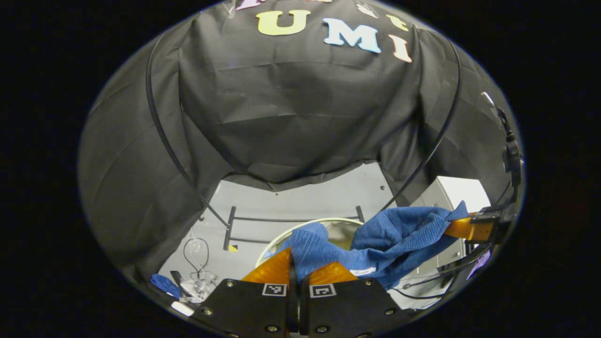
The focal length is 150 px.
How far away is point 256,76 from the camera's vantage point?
317mm

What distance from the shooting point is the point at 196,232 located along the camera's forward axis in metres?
0.435

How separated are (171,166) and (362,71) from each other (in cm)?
65.0

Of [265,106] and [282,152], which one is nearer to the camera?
[265,106]

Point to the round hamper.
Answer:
(278, 241)

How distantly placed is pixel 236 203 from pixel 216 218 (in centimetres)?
10.8

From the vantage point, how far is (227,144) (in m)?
0.468

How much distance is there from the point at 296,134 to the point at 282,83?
0.186 meters

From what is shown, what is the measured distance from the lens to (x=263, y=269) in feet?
0.277

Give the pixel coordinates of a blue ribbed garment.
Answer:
(395,235)

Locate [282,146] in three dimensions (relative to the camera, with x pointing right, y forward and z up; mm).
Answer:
(-58, 497, 94)

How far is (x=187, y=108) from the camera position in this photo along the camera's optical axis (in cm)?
33.8

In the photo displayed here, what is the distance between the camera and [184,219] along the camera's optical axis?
419mm

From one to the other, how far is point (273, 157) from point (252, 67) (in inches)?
13.77

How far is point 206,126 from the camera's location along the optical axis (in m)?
0.404

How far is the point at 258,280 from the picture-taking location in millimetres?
69

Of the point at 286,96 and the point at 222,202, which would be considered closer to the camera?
the point at 286,96

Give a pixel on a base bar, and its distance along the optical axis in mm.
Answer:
(291, 220), 495 mm

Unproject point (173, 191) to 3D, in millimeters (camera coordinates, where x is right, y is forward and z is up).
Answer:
(-415, 355, -76)

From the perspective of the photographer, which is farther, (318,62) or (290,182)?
(290,182)
